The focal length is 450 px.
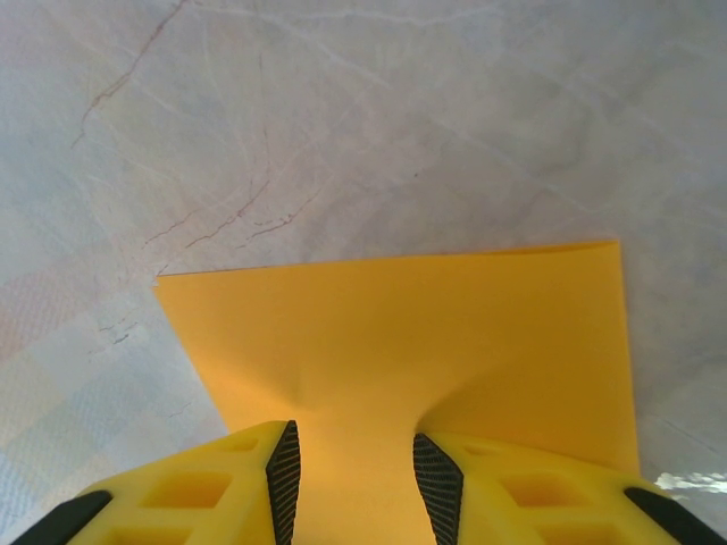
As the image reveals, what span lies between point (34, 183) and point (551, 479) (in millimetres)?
126

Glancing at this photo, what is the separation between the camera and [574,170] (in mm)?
54

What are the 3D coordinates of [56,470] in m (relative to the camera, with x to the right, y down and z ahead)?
(-0.146, 0.095, 0.214)

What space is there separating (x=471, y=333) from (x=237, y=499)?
0.138 feet

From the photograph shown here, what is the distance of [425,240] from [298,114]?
27 millimetres

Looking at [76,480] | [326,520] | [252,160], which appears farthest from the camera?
[76,480]

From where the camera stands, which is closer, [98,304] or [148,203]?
[148,203]

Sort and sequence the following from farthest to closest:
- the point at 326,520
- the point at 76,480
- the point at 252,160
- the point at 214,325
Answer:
1. the point at 76,480
2. the point at 326,520
3. the point at 214,325
4. the point at 252,160

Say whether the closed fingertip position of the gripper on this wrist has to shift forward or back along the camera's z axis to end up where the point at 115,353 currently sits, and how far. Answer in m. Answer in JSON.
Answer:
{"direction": "forward", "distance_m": 0.037}

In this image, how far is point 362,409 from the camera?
0.09m

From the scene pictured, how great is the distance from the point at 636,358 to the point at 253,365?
75 mm

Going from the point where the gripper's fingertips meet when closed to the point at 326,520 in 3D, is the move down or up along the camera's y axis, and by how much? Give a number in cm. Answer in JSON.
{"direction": "down", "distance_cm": 3.2}

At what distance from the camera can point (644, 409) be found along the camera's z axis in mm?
65

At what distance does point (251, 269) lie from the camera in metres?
0.09

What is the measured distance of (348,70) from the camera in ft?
0.20

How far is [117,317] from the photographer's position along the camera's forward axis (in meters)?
0.12

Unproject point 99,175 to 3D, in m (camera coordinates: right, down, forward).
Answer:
(-0.055, -0.021, 0.094)

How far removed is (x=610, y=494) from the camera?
0.06 m

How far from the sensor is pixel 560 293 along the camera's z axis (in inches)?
2.42

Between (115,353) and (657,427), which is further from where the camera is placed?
(115,353)

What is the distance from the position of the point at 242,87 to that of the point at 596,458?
0.08 metres

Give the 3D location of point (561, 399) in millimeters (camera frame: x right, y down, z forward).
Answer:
(32, 20, 70)

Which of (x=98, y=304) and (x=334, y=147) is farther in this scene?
(x=98, y=304)

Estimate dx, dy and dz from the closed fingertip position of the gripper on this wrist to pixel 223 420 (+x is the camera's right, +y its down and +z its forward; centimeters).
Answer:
(-3.8, 0.5, 2.7)

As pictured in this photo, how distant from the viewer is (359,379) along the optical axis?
0.09 meters

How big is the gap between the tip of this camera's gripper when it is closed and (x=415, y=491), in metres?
0.02
